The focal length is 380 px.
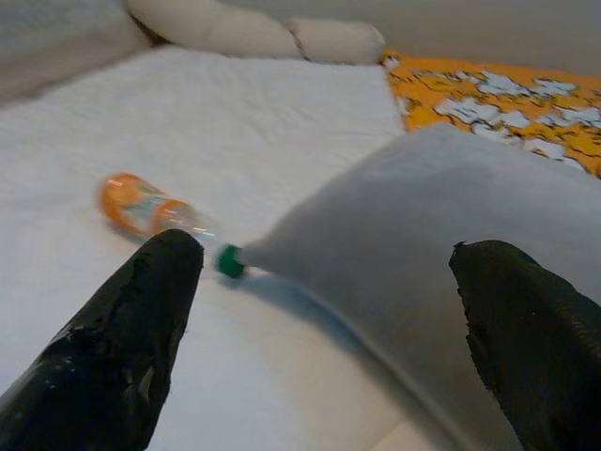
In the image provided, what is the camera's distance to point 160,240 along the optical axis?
0.09 metres

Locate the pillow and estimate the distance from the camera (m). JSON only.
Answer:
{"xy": [423, 226], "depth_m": 0.237}

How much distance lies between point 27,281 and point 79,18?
31.67 inches

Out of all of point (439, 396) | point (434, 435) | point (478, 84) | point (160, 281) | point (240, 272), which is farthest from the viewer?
point (478, 84)

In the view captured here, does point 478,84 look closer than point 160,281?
No

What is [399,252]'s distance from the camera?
238 mm

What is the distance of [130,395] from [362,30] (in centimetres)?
119.6

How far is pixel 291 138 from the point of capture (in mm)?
654

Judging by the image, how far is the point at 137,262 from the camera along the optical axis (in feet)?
0.26

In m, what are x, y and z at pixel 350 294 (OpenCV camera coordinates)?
(0.037, 0.048, 0.260)

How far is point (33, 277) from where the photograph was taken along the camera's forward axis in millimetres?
360

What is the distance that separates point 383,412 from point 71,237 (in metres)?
0.35

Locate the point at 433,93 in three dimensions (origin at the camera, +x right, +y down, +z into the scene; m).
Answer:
(0.313, -0.294, 0.868)

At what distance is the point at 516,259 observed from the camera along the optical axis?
8.3 centimetres

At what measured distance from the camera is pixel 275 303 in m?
0.35

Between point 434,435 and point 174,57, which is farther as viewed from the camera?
point 174,57

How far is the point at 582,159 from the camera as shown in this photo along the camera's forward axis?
64.1 centimetres

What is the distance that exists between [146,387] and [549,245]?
21.6 cm
